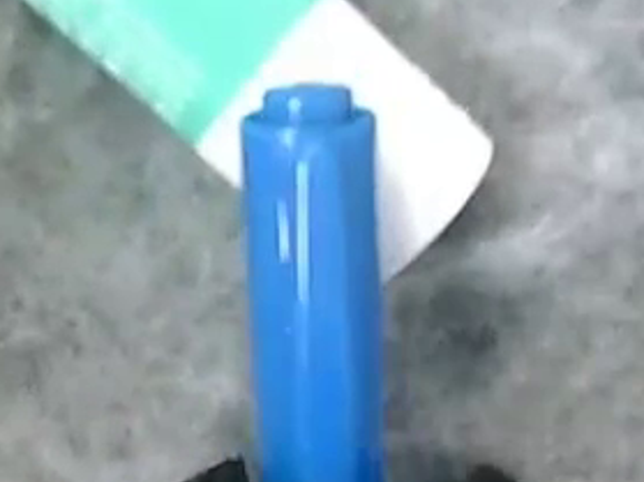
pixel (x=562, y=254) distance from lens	4.6 in
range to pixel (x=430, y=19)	4.4 in
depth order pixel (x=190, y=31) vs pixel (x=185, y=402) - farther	pixel (x=185, y=402)
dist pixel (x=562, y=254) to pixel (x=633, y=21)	1.0 in
